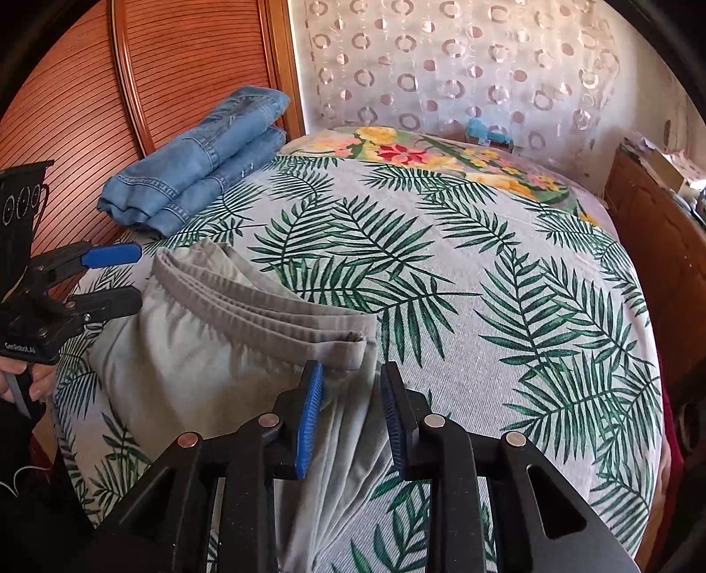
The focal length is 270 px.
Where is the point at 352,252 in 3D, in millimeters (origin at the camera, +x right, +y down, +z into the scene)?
(3, -41, 223)

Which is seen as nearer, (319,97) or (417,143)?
(417,143)

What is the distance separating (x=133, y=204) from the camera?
241 mm

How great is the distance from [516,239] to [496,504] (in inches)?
9.13

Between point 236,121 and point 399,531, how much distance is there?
450mm

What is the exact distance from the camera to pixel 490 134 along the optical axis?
1457mm

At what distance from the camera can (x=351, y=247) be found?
0.227m

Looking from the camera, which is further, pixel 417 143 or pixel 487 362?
pixel 417 143

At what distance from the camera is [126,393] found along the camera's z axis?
0.139 metres

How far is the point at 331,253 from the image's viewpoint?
0.738 feet

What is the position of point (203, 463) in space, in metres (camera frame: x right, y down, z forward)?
(-0.040, 0.044, 0.061)

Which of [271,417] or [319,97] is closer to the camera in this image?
[271,417]

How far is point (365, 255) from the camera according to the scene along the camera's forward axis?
8.65 inches

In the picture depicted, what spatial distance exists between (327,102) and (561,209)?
6.179 feet

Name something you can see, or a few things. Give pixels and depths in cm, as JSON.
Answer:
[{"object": "folded jeans", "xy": [198, 163], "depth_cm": 28.1}, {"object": "bed", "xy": [507, 309], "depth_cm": 17.4}, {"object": "khaki pants", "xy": [212, 353], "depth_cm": 14.5}]

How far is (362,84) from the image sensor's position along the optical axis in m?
1.594

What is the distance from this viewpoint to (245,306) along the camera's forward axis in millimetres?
159
